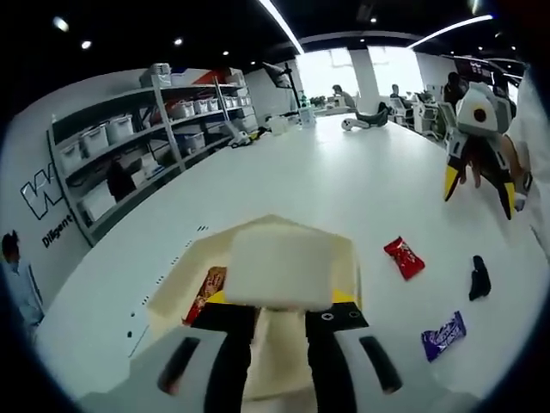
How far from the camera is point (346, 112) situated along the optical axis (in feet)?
9.309

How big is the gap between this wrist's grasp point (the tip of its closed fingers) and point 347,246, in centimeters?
7.2

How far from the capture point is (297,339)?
0.114m

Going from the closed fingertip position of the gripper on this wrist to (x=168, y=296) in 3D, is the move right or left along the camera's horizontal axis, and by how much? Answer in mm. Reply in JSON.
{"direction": "left", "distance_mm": 121}

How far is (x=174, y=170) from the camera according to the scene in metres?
2.233

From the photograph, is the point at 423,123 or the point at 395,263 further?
the point at 423,123

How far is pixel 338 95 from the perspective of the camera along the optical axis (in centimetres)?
311.6

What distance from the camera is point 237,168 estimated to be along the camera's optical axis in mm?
623

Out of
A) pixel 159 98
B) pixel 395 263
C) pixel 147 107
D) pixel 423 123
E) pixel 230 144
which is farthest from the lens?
pixel 423 123

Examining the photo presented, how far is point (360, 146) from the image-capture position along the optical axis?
49.8 cm

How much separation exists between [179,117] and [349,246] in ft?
9.502

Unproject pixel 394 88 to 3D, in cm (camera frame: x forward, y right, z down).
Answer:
(315.5, 292.6, -298.3)

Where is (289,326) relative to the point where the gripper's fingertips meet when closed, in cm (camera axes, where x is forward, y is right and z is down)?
(0.2, 1.1, 4.8)

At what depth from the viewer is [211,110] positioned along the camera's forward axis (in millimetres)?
2650

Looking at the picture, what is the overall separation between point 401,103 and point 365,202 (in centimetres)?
479.7

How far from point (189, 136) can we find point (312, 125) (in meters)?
2.669

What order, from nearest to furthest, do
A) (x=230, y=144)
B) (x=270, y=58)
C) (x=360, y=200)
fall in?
(x=360, y=200)
(x=230, y=144)
(x=270, y=58)

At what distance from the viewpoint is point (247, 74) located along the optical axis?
430.5 centimetres

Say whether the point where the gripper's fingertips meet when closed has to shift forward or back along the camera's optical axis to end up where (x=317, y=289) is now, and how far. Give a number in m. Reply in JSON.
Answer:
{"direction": "back", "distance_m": 0.046}

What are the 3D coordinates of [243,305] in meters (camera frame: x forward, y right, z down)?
(0.081, -0.018, 0.050)

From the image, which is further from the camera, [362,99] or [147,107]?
[362,99]

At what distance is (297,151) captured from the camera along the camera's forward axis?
0.595 metres

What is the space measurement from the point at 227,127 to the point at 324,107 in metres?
1.956

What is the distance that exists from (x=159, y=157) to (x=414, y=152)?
2799 mm

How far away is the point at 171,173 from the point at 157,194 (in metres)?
1.870

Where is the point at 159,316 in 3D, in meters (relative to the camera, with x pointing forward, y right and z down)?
(0.134, -0.126, 0.116)

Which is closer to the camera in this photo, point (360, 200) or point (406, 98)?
point (360, 200)
